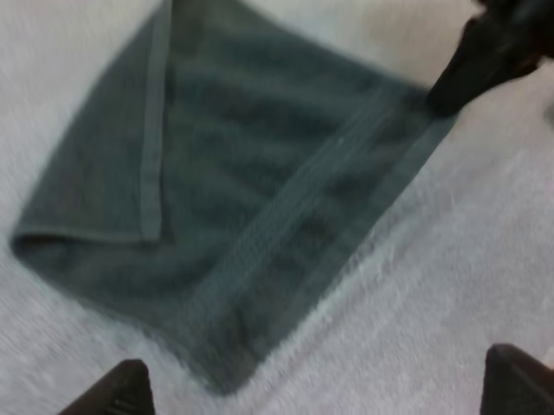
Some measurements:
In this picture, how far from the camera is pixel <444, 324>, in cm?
approx. 37.2 centimeters

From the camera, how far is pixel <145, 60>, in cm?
approx. 40.4 centimeters

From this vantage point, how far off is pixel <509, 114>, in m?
approx. 0.478 meters

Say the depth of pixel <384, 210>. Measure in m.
approx. 0.395 meters

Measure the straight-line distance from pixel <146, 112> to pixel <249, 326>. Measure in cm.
approx. 17.1 centimeters

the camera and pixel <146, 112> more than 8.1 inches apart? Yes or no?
yes

